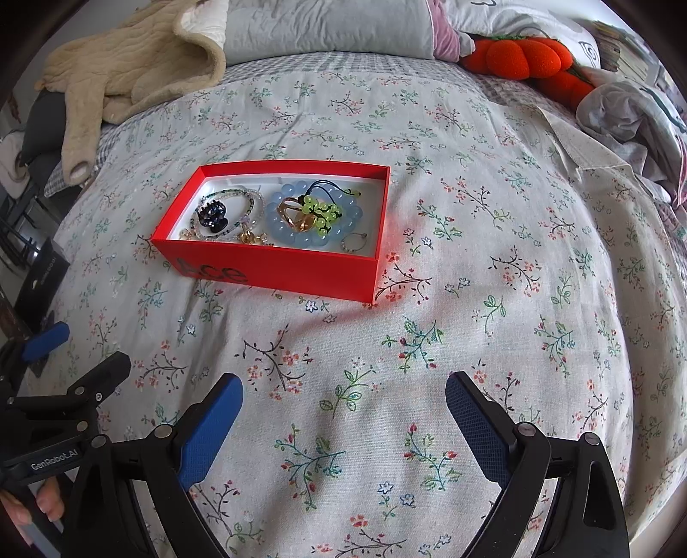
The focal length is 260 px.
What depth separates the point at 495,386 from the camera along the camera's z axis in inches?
6.40

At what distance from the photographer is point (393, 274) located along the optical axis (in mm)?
205

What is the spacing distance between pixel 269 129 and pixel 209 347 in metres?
0.347

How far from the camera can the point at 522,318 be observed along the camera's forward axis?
0.596 ft

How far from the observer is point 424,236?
0.214m

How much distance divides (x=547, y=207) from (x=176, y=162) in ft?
1.694

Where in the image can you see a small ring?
(354,242)

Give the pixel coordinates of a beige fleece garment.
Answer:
[128,69]

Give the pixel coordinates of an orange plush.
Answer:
[520,58]

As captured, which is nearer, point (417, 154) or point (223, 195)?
point (223, 195)

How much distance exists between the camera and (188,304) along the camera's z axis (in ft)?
0.679

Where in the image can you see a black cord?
(324, 212)

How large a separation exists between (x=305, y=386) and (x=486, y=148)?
0.388 m

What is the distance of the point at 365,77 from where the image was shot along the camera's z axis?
32.9cm

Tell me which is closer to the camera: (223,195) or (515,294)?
(515,294)

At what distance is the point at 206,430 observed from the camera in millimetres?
75

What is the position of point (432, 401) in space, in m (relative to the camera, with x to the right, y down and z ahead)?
(0.059, 0.067, 0.163)

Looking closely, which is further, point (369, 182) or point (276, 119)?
point (276, 119)

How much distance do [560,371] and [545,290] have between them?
7.5cm

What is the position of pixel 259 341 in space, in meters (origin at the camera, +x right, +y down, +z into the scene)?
(-0.062, 0.029, 0.186)

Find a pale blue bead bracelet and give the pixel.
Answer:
(296, 240)

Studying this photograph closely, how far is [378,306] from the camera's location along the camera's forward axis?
0.636 feet
